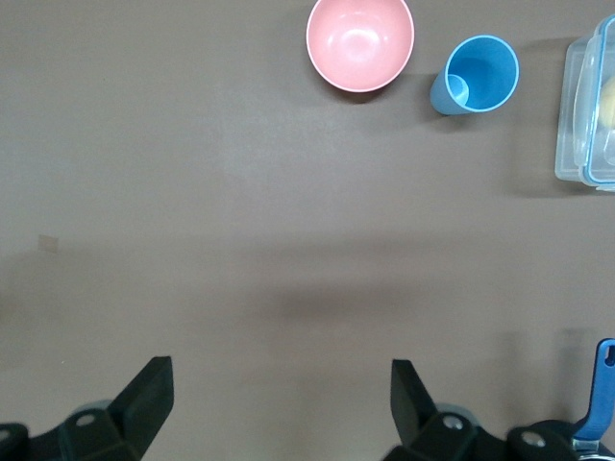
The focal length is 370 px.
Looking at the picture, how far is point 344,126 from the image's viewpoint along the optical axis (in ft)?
1.74

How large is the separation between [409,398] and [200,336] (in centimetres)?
51.3

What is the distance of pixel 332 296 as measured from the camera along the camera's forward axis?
56.5 centimetres

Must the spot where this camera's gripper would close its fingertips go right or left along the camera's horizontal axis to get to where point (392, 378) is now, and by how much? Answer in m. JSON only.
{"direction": "right", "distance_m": 0.043}

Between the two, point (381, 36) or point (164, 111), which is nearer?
point (381, 36)

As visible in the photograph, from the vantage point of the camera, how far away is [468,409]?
585 millimetres

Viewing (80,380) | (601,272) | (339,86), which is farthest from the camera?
(80,380)

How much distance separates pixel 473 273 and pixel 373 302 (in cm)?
15.6

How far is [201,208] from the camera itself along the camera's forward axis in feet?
1.80

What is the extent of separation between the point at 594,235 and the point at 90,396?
2.690 feet

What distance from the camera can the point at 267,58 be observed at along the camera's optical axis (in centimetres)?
52.0

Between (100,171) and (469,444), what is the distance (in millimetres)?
589

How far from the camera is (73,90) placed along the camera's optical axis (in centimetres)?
53.1

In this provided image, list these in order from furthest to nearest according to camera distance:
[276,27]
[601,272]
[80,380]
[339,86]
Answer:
[80,380] > [601,272] > [276,27] > [339,86]

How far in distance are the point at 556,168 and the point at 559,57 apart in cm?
15.3

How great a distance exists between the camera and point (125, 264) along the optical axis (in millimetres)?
564

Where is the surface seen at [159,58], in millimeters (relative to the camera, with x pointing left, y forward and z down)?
(214, 522, -246)

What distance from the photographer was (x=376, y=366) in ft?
1.90

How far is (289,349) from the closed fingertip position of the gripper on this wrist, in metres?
0.43

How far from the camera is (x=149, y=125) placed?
0.54 m

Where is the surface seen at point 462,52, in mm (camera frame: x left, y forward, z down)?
(-185, 447, -218)

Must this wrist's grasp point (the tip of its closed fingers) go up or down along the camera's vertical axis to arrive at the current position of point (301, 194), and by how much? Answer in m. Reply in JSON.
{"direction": "up", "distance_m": 0.115}

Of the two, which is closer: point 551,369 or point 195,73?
point 195,73

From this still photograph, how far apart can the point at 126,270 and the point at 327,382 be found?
35.6 centimetres

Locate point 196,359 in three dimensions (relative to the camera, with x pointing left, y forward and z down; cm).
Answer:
(17.9, 58.3, 20.1)

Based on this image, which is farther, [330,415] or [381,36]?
[330,415]

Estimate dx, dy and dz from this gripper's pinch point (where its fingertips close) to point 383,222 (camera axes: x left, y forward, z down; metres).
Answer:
(-0.120, 0.384, -0.074)
